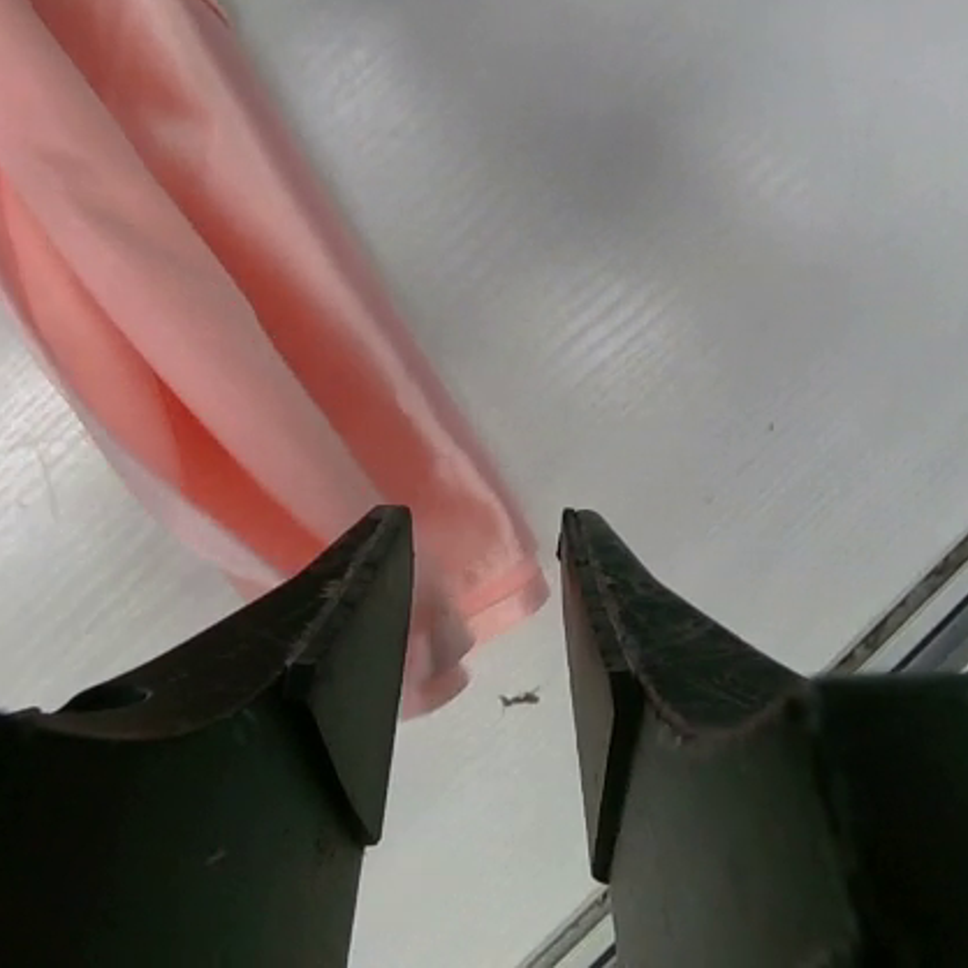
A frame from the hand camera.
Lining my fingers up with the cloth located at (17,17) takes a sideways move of 4.1 inches to the left.
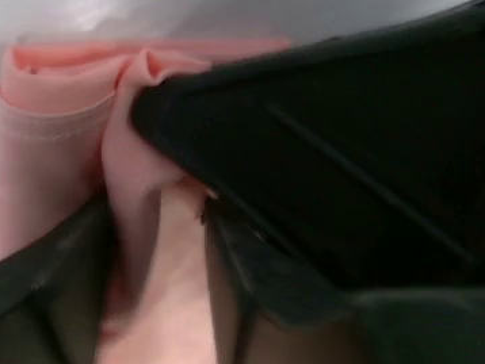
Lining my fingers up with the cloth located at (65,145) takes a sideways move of 0.8 inches to the left.
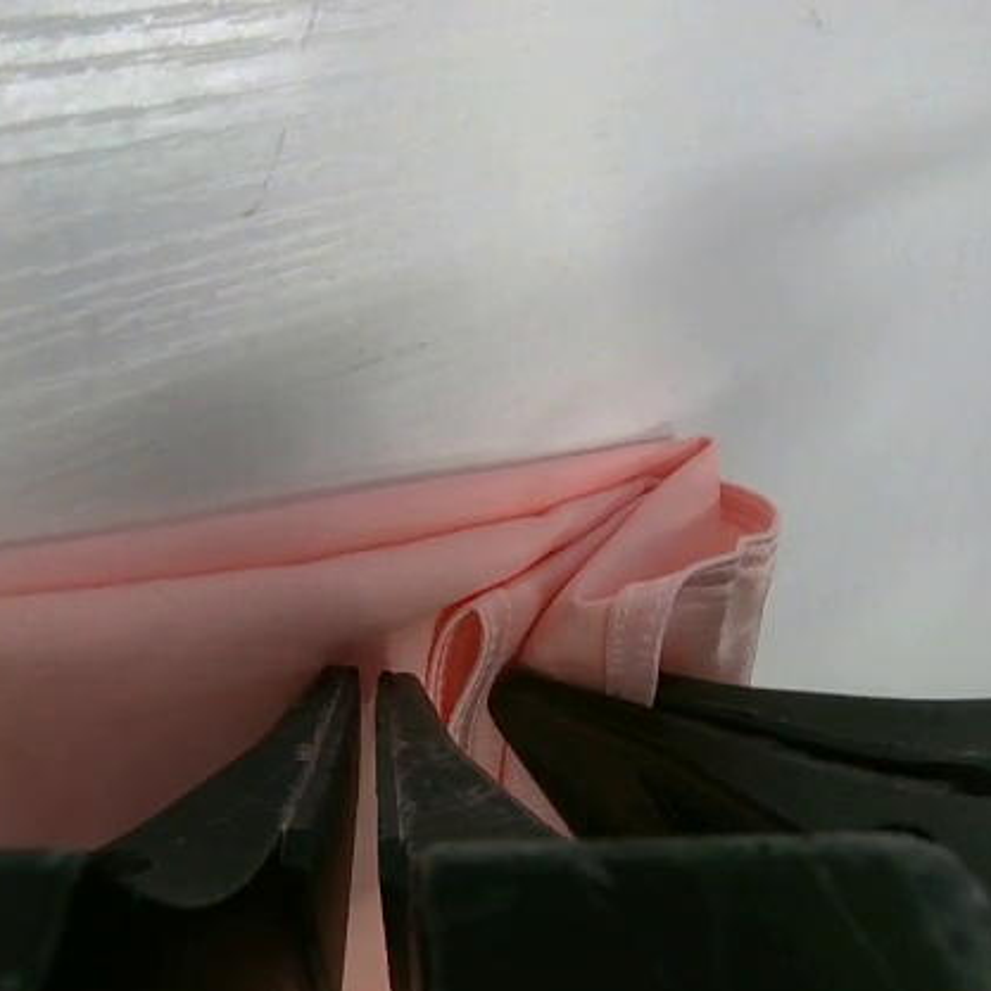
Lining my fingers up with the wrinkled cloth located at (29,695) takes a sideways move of 1.7 inches to the left.
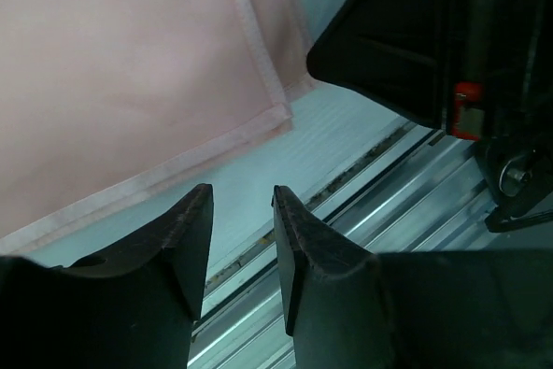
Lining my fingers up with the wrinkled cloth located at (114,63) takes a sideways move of 2.3 inches to the left.
